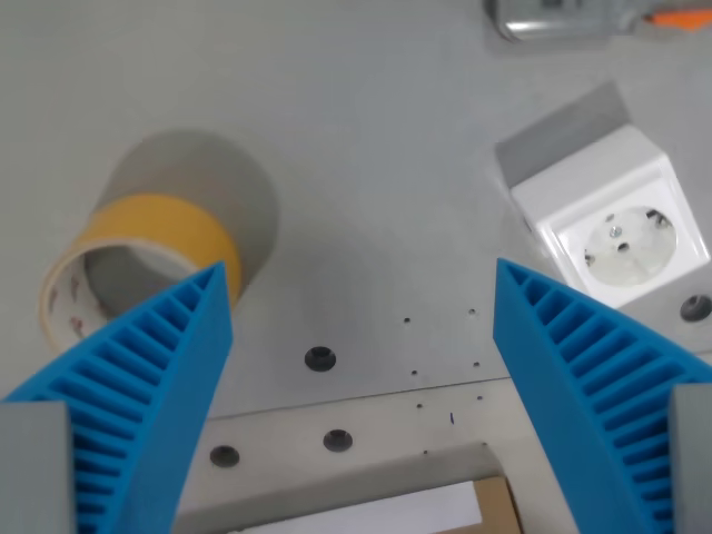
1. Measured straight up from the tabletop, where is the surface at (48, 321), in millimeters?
Its height is 49 millimetres.
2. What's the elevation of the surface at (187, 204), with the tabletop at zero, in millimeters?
It's 0 millimetres up.
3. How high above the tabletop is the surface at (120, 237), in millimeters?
Its height is 47 millimetres.
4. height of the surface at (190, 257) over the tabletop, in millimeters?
Its height is 47 millimetres.
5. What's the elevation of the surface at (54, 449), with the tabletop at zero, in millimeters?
It's 250 millimetres up.
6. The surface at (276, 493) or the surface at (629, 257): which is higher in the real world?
It's the surface at (629, 257).
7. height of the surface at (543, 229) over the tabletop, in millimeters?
It's 48 millimetres up.
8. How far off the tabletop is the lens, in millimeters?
The camera is at 320 millimetres.
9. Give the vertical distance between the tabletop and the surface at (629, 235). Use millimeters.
Its height is 33 millimetres.
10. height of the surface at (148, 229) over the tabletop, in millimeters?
Its height is 39 millimetres.
